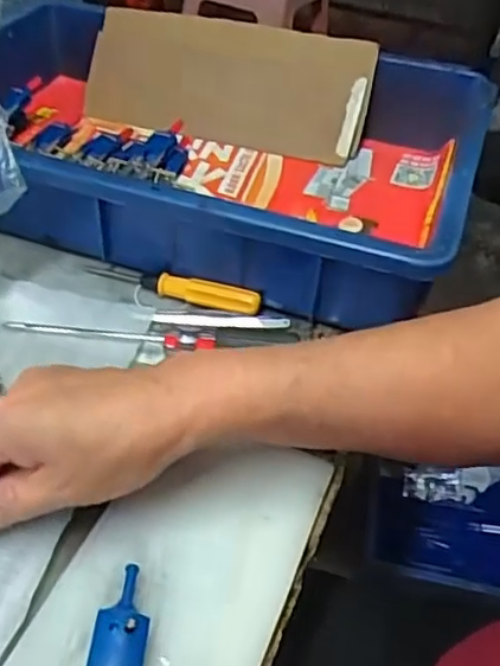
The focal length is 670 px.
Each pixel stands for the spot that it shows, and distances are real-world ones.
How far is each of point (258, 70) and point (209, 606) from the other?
47.2 centimetres

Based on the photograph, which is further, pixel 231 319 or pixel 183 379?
pixel 231 319

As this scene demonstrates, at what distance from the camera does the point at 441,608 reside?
44.2cm

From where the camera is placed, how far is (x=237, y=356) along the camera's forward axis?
0.978 feet

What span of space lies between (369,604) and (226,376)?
9.53 inches

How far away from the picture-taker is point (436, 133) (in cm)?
64.0

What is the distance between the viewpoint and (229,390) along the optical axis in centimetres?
28.1

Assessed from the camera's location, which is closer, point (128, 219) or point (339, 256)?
point (339, 256)

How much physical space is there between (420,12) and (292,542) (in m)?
2.528

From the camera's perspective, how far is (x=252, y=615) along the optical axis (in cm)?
28.1

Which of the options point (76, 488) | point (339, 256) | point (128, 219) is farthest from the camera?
point (128, 219)

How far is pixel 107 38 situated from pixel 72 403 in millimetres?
444

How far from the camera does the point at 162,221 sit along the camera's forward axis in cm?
41.5

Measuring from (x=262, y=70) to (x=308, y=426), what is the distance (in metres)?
0.410

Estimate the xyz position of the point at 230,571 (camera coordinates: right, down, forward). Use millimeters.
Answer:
(-9, 105, 294)

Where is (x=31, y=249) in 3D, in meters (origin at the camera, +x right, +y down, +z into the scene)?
(-0.158, -0.060, 0.475)

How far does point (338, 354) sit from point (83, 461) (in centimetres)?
11.9

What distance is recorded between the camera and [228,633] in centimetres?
27.5

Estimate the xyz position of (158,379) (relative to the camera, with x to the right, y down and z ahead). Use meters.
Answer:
(-0.039, 0.020, 0.283)

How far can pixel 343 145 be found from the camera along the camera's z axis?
59.9 centimetres

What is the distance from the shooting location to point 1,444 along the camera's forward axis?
266mm

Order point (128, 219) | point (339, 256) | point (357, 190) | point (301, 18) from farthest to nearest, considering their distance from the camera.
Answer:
point (301, 18) > point (357, 190) > point (128, 219) > point (339, 256)
